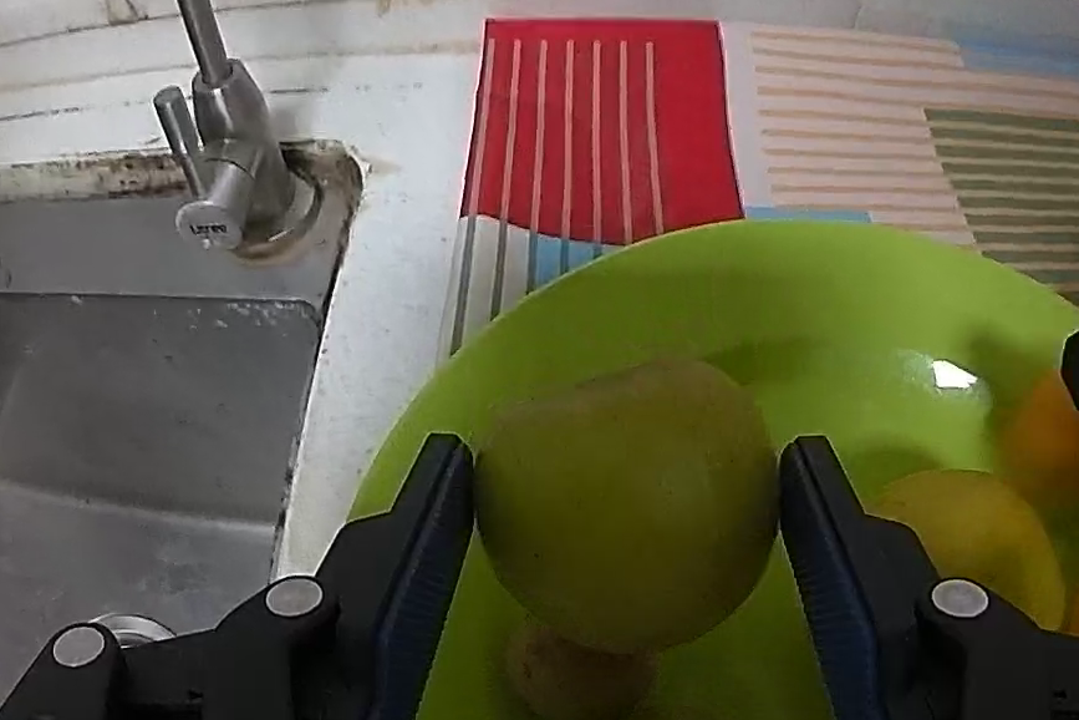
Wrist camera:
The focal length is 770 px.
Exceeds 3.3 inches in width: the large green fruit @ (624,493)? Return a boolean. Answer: false
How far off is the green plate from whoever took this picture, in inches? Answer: about 7.6 inches
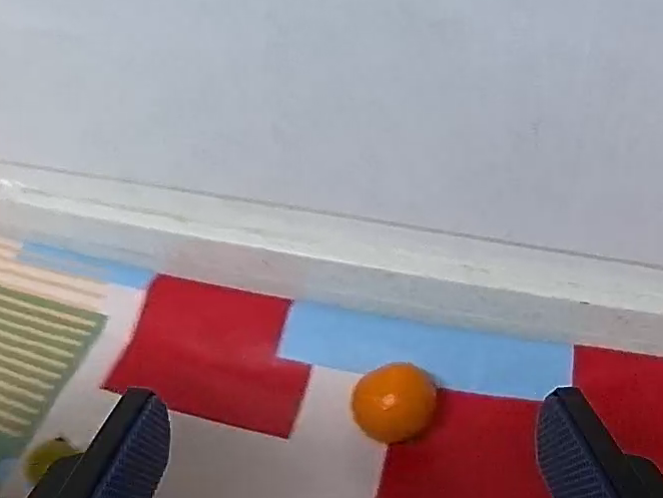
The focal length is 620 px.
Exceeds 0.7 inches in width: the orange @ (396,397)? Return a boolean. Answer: true
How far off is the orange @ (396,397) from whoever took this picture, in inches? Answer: about 10.7 inches
